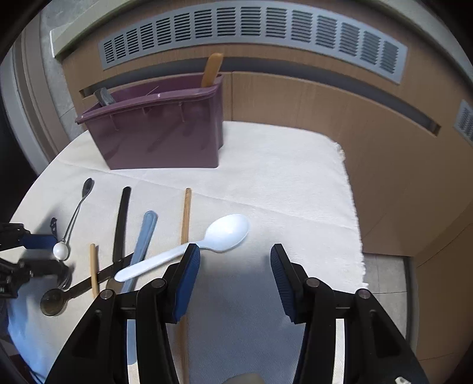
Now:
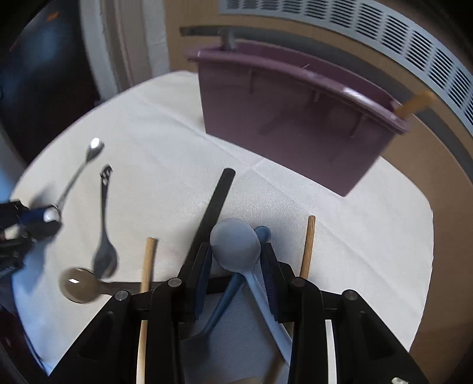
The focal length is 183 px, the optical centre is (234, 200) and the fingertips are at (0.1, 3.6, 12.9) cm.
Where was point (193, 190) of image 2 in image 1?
[107, 209]
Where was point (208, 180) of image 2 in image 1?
[115, 199]
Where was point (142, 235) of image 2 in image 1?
[83, 249]
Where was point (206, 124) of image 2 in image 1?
[107, 163]
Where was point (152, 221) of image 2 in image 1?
[88, 238]
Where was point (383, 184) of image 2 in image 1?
[261, 141]
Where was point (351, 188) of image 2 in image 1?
[218, 158]
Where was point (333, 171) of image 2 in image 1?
[195, 152]
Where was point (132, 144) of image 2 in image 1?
[65, 197]
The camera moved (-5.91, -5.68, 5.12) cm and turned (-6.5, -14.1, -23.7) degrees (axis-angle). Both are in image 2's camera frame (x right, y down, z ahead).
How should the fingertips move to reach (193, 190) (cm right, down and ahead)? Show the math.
Same point in image 1: (107, 209)
Lens distortion: too large to triangulate
Estimated depth ≈ 16.5 cm
Right of the camera = (x − centre x) × depth ÷ focal length = (193 − 234) × 16.5 ÷ 183 = -3.7 cm
Down from the camera = (y − centre y) × depth ÷ focal length = (190 − 200) × 16.5 ÷ 183 = -0.9 cm
From the fingertips = (right, down, depth) − fingertips = (-3.7, -0.9, 16.5) − (0.1, 3.6, 12.9) = (-3.8, -4.5, 3.6) cm
Between the fingers? no
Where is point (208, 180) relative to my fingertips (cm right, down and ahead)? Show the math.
Same point in image 1: (115, 199)
Lens distortion: too large to triangulate
Estimated depth ≈ 17.2 cm
Right of the camera = (x − centre x) × depth ÷ focal length = (208 − 234) × 17.2 ÷ 183 = -2.4 cm
Down from the camera = (y − centre y) × depth ÷ focal length = (180 − 200) × 17.2 ÷ 183 = -1.9 cm
From the fingertips = (right, down, depth) − fingertips = (-2.4, -1.9, 17.2) − (0.1, 3.6, 12.9) = (-2.5, -5.5, 4.3) cm
Between the fingers? no
